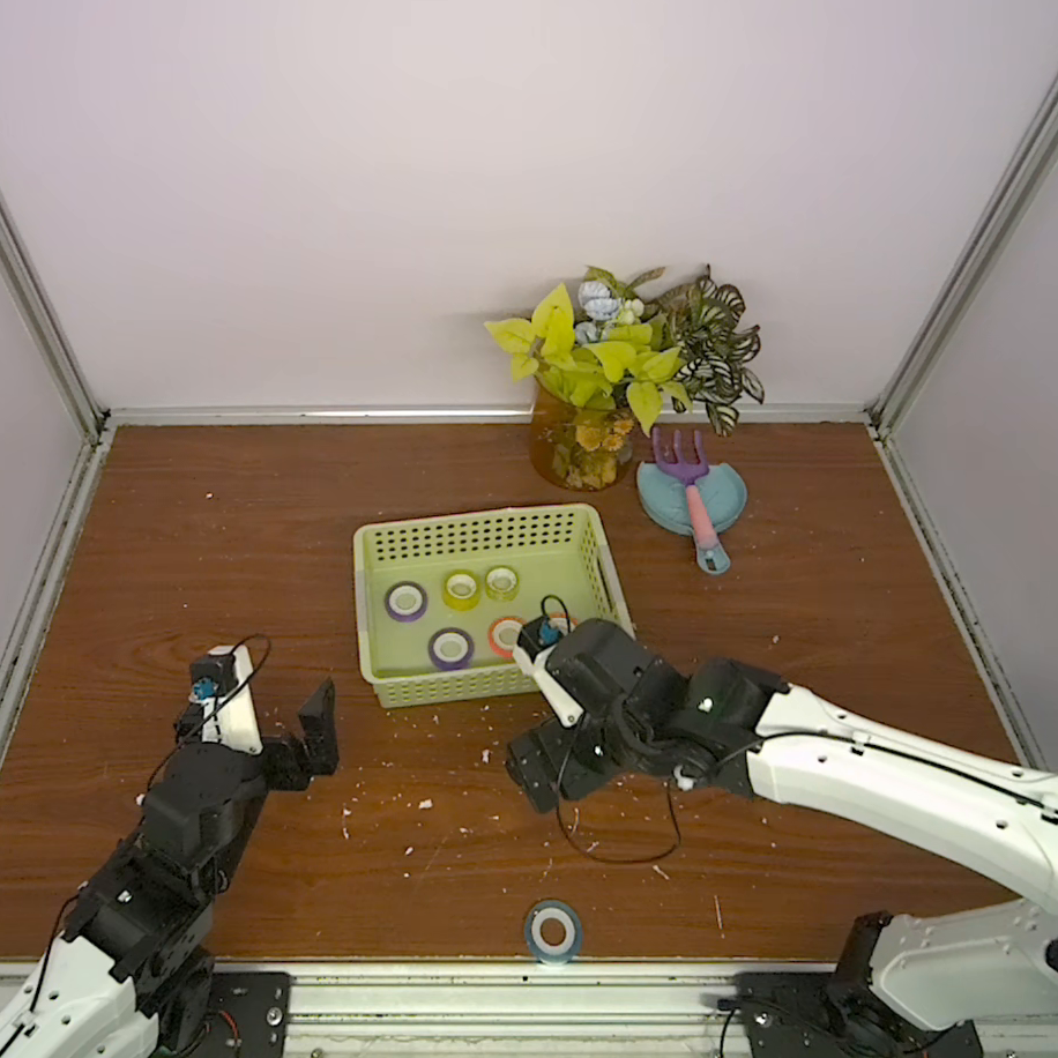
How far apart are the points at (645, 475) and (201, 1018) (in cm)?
80.9
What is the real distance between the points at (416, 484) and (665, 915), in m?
0.606
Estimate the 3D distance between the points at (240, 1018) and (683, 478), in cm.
81.5
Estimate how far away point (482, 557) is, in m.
1.052
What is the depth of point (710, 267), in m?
1.050
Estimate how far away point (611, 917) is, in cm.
80.5
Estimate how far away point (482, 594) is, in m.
1.035
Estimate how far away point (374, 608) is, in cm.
102.2
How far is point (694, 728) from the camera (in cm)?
55.5
